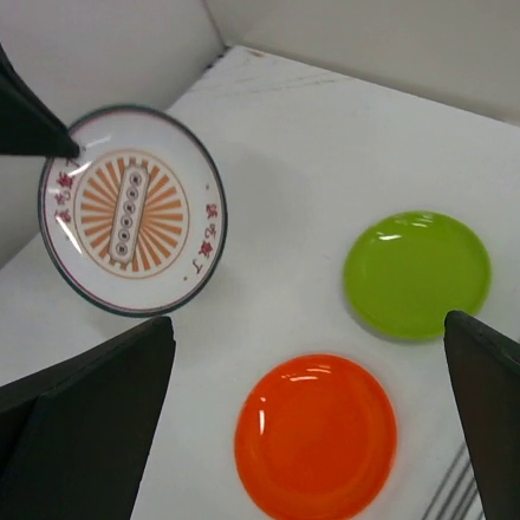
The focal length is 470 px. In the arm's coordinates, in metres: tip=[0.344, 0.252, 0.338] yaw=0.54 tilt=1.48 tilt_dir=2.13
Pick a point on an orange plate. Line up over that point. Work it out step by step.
Orange plate: at (316, 430)
Where the gripper would land: (393, 487)
Gap right in the image ≈ -0.067 m
Gap up in the image ≈ 0.050 m
Image right, in the arm's axes = (cos(yaw), sin(yaw)) = (cos(0.54), sin(0.54)) = (0.858, 0.514)
Image up, in the arm's axes = (-sin(yaw), cos(yaw)) = (-0.514, 0.858)
Move = gap right * image right + gap up * image up = -0.067 * (0.858, 0.514) + 0.050 * (-0.514, 0.858) = (-0.083, 0.008) m
Goal = tip + move = (0.344, 0.252) + (-0.083, 0.008) = (0.261, 0.260) m
Distance to move = sqrt((-0.083)^2 + 0.008^2) = 0.083 m
Lined up already (within 0.02 m)? 0.083 >= 0.02, so no
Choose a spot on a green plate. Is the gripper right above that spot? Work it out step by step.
Green plate: at (418, 266)
Where the gripper would land: (393, 487)
Gap right in the image ≈ 0.047 m
Gap up in the image ≈ 0.211 m
Image right, in the arm's axes = (cos(yaw), sin(yaw)) = (cos(0.54), sin(0.54)) = (0.858, 0.514)
Image up, in the arm's axes = (-sin(yaw), cos(yaw)) = (-0.514, 0.858)
Move = gap right * image right + gap up * image up = 0.047 * (0.858, 0.514) + 0.211 * (-0.514, 0.858) = (-0.068, 0.205) m
Goal = tip + move = (0.344, 0.252) + (-0.068, 0.205) = (0.276, 0.457) m
Distance to move = sqrt((-0.068)^2 + 0.205^2) = 0.216 m
Lined up (within 0.02 m)? 0.216 >= 0.02, so no
